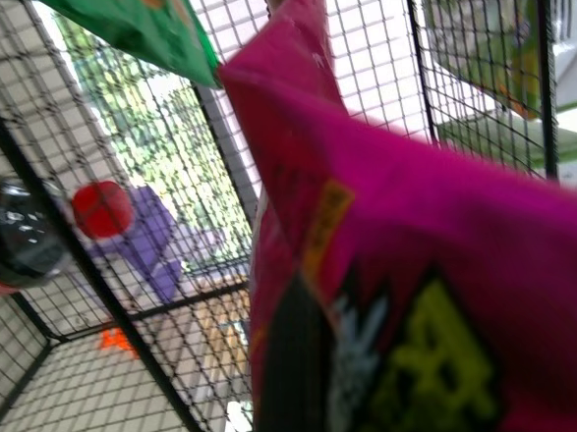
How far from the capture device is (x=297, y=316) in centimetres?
6.9

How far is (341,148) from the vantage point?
2.74 inches

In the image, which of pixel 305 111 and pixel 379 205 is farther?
pixel 305 111

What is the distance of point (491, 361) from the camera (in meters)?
0.044

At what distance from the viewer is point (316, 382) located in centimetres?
6.1

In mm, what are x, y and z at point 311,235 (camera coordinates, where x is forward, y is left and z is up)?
(66, -4, -3)

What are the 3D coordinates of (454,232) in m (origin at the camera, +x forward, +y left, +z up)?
(0.046, -0.020, -0.002)

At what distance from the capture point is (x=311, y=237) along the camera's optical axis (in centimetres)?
6.6

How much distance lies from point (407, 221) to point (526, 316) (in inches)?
0.69

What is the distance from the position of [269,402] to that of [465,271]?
39 millimetres

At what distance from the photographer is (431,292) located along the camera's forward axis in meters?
0.048

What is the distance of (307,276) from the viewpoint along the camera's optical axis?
0.066 m

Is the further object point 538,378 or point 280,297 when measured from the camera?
point 280,297

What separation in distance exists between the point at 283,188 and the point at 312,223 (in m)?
0.010

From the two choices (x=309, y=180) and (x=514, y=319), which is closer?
(x=514, y=319)

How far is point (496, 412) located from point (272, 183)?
0.166 feet

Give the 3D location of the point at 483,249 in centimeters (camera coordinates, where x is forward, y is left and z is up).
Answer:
(4.4, -2.2, -0.4)

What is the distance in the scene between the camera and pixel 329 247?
6.3cm

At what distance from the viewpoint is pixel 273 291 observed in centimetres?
7.5

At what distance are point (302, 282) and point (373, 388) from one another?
0.87 inches

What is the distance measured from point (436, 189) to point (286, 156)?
3.7 cm
